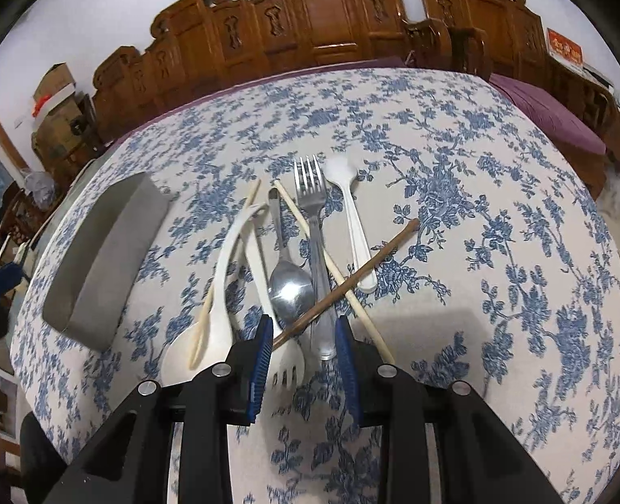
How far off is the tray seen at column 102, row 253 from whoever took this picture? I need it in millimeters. 175 mm
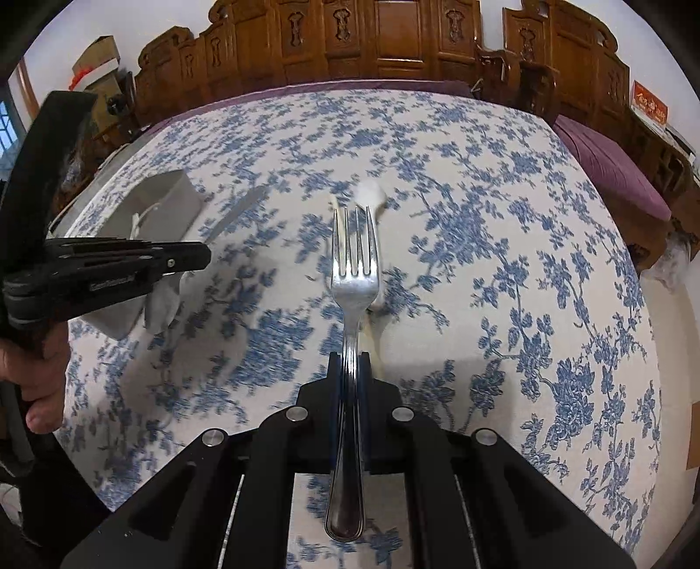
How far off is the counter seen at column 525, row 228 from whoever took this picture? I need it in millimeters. 222 mm
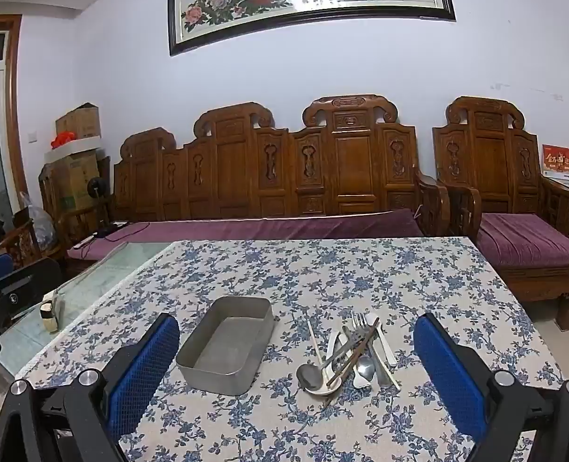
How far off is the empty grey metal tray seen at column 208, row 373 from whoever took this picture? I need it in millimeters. 383 mm
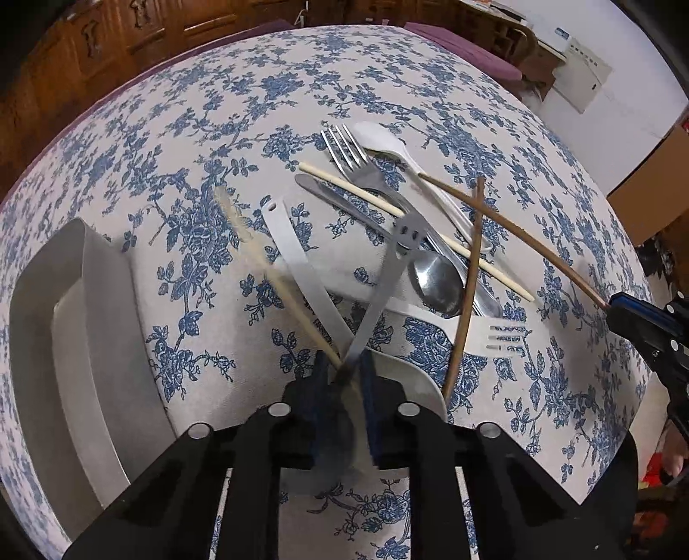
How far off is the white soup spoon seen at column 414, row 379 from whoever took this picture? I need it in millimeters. 121 mm
